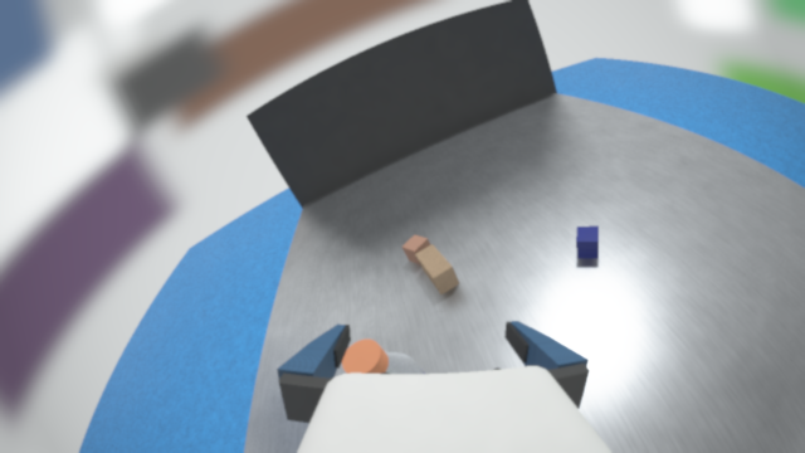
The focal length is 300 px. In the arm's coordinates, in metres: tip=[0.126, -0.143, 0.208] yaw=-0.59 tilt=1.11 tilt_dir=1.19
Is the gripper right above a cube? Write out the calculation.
Cube: at (415, 247)
Spot straight below the gripper: (489, 425)
Error right in the picture ≈ -0.055 m
Error up in the picture ≈ 0.267 m
Picture right, in the arm's axes = (cos(yaw), sin(yaw)) = (cos(-0.59), sin(-0.59)) = (0.831, -0.556)
Picture up, in the arm's axes = (-sin(yaw), cos(yaw)) = (0.556, 0.831)
Move = error right · picture right + error up · picture up = -0.055 · (0.831, -0.556) + 0.267 · (0.556, 0.831) = (0.103, 0.252) m
Goal = tip + move = (0.126, -0.143) + (0.103, 0.252) = (0.229, 0.109) m
Length of the move = √(0.103² + 0.252²) = 0.272 m
Lined up (within 0.02 m)? 0.272 ≥ 0.02, so no
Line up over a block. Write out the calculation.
Block: at (588, 242)
Spot straight below the gripper: (489, 425)
Error right in the picture ≈ 0.164 m
Error up in the picture ≈ 0.161 m
Picture right, in the arm's axes = (cos(yaw), sin(yaw)) = (cos(-0.59), sin(-0.59)) = (0.831, -0.556)
Picture up, in the arm's axes = (-sin(yaw), cos(yaw)) = (0.556, 0.831)
Move = error right · picture right + error up · picture up = 0.164 · (0.831, -0.556) + 0.161 · (0.556, 0.831) = (0.226, 0.043) m
Goal = tip + move = (0.126, -0.143) + (0.226, 0.043) = (0.352, -0.100) m
Length of the move = √(0.226² + 0.043²) = 0.230 m
Lined up to begin with (within 0.02 m)? 0.230 ≥ 0.02, so no
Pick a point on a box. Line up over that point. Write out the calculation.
Box: at (438, 269)
Spot straight below the gripper: (489, 425)
Error right in the picture ≈ -0.024 m
Error up in the picture ≈ 0.198 m
Picture right, in the arm's axes = (cos(yaw), sin(yaw)) = (cos(-0.59), sin(-0.59)) = (0.831, -0.556)
Picture up, in the arm's axes = (-sin(yaw), cos(yaw)) = (0.556, 0.831)
Move = error right · picture right + error up · picture up = -0.024 · (0.831, -0.556) + 0.198 · (0.556, 0.831) = (0.090, 0.178) m
Goal = tip + move = (0.126, -0.143) + (0.090, 0.178) = (0.216, 0.035) m
Length of the move = √(0.090² + 0.178²) = 0.199 m
Lined up to begin with (within 0.02 m)? 0.199 ≥ 0.02, so no
